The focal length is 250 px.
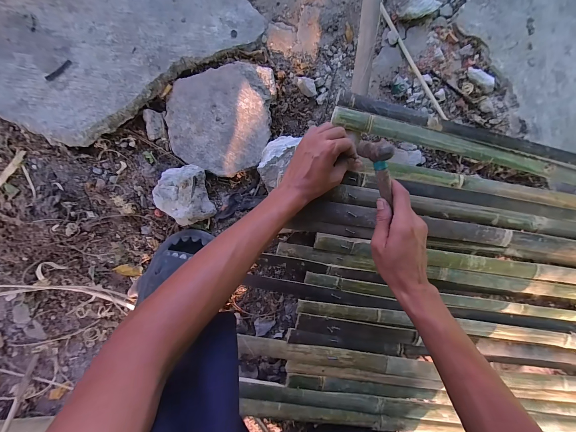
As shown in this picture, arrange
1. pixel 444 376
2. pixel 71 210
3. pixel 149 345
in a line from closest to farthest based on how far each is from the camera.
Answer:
pixel 149 345, pixel 444 376, pixel 71 210

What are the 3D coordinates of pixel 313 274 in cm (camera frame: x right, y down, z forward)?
(4.7, 10.7, 45.8)

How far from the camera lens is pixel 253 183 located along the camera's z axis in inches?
19.47

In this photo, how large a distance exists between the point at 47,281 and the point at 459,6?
99.4cm

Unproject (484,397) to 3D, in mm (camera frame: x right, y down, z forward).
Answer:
(233, 214, 295)

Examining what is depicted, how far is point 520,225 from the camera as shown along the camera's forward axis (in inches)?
19.14

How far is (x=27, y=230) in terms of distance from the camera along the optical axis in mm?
426

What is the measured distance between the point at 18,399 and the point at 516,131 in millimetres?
1157

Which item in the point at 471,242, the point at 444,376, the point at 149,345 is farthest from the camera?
the point at 471,242

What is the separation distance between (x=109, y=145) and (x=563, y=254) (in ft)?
2.925

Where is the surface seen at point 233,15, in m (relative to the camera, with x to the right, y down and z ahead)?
(-0.106, -0.393, 0.489)

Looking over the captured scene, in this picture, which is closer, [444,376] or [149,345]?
[149,345]

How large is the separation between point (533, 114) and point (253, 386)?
0.808 m

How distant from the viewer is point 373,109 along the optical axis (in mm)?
441

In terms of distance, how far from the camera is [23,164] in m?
0.413

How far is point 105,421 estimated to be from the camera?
0.166m

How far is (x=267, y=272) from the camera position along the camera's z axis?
0.510 metres

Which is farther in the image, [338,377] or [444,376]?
[338,377]

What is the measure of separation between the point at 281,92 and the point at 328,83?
0.106 m

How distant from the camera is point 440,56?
52.8cm

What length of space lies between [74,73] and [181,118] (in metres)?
0.179

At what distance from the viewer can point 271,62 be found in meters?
0.503

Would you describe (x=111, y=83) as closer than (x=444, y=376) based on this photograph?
No
